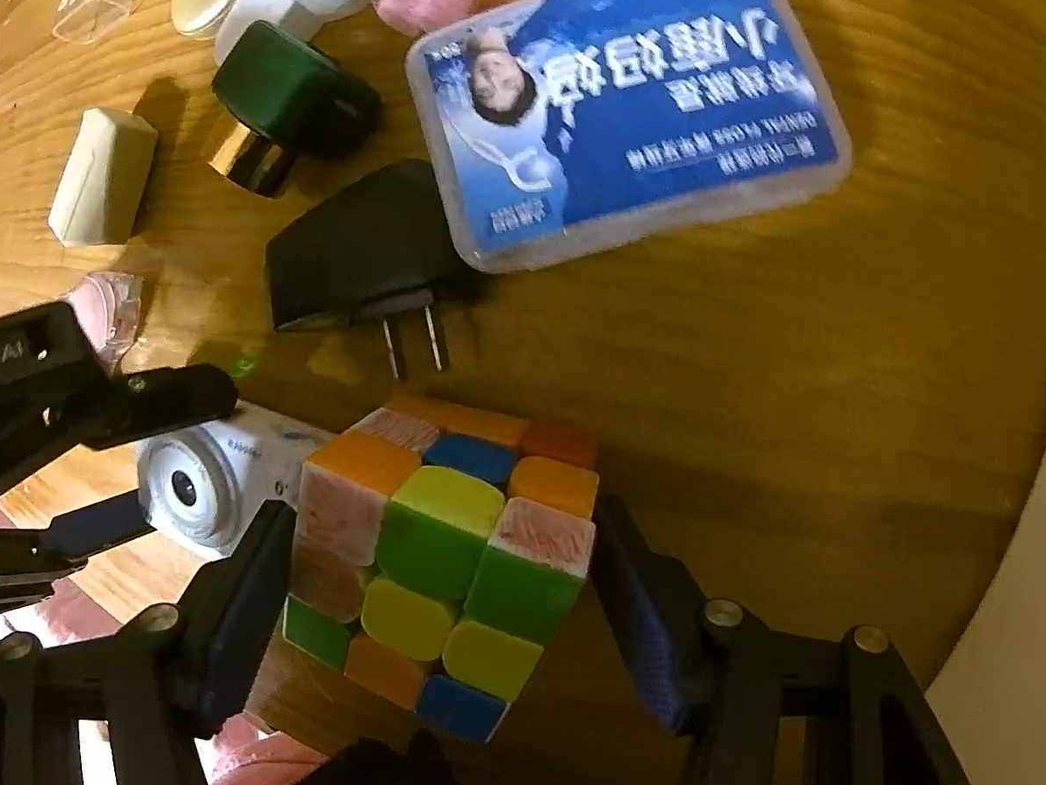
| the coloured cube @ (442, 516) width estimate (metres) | 0.018 |
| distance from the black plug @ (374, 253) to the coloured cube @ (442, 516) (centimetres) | 6.8 |
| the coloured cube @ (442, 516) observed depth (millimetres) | 87 |
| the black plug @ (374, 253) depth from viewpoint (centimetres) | 12.7 |
